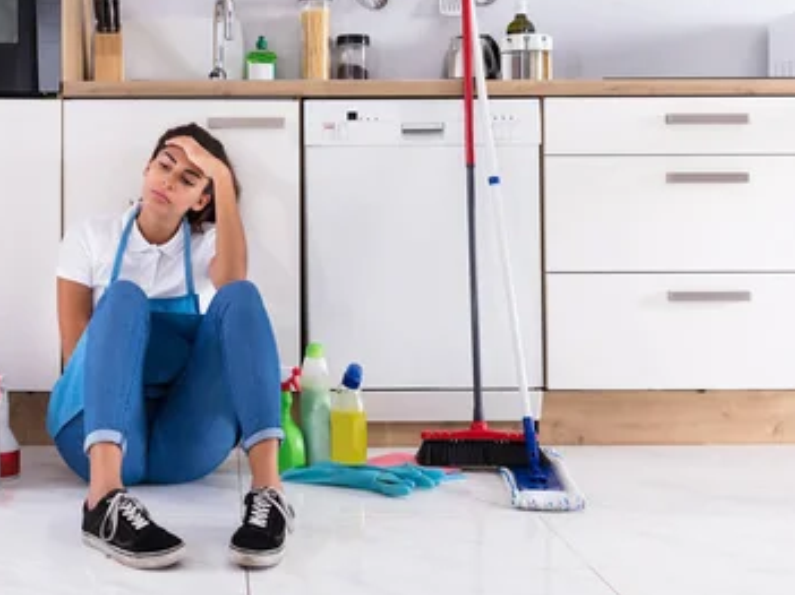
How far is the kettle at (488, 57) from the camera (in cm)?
363.1
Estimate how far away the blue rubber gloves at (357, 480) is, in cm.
269.3
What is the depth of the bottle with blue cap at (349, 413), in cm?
292.6
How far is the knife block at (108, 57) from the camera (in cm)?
342.2
